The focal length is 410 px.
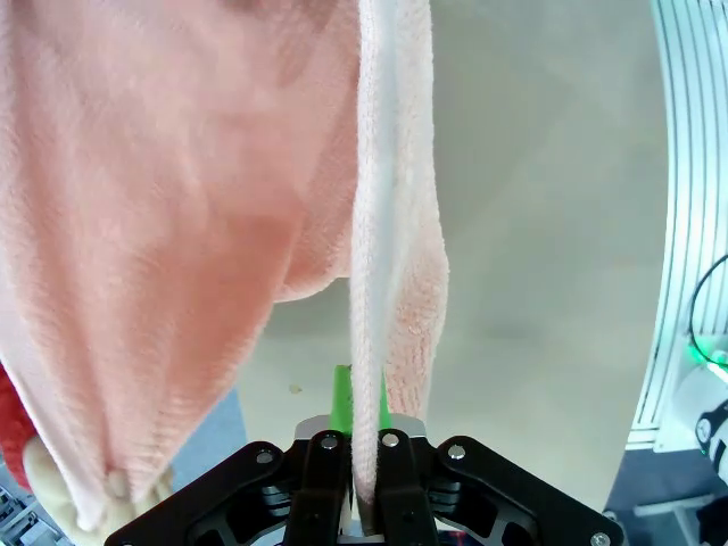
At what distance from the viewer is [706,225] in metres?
0.50

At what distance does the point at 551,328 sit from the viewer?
477mm

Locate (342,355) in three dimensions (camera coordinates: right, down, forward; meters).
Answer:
(-0.027, 0.104, 0.557)

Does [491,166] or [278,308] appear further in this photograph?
[278,308]

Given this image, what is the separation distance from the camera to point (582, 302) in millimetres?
459

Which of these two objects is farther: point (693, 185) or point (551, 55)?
point (693, 185)

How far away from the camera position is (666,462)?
1382 millimetres

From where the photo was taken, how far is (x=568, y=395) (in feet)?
1.61

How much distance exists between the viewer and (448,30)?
0.42 meters

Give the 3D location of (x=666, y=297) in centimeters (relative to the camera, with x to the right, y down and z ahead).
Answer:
(49.8, 3.0, 55.1)

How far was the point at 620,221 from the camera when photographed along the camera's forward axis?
0.42 meters

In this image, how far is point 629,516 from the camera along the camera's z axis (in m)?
1.50

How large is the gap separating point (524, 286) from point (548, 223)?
8.1 centimetres

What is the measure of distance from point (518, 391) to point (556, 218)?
23.0cm

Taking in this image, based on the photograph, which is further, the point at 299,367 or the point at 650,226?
the point at 299,367

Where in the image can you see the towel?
(375,286)

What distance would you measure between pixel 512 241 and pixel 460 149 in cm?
12.4

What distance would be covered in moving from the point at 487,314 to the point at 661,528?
2004 mm
